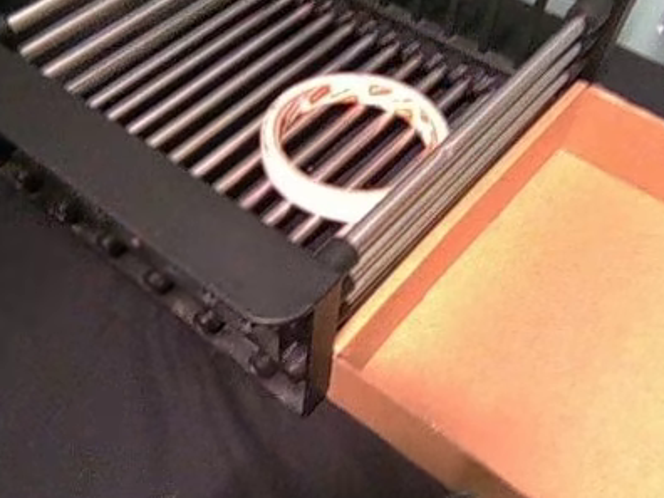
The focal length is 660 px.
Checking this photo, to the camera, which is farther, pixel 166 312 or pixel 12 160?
pixel 12 160

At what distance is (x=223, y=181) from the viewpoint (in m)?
0.320

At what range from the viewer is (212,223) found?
0.683 ft

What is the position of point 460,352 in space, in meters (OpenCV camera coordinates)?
(0.054, 0.045, 0.282)

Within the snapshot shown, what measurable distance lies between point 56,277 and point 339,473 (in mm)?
158

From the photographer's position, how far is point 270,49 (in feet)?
1.311

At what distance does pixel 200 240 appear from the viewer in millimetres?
203

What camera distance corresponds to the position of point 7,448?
0.801ft

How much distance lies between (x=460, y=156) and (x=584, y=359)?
3.99 inches

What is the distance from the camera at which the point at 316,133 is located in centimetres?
35.8

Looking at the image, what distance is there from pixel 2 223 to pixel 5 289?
4.1 cm

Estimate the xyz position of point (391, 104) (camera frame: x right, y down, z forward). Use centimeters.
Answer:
(3.0, -7.4, 35.5)

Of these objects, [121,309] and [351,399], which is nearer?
[351,399]

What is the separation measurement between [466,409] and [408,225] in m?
0.080

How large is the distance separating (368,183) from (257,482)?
0.160m

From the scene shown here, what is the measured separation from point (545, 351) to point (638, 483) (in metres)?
0.063

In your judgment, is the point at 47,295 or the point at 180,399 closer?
the point at 180,399

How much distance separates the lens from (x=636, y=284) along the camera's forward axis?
12.21 inches

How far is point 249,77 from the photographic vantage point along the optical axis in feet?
1.218

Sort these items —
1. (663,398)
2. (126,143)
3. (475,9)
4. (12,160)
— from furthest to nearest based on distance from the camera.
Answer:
(475,9), (12,160), (663,398), (126,143)

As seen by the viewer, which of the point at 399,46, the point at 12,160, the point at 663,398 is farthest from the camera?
the point at 399,46

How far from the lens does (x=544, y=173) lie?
1.155ft

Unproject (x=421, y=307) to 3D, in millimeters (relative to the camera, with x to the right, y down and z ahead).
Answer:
(39, 26, 296)
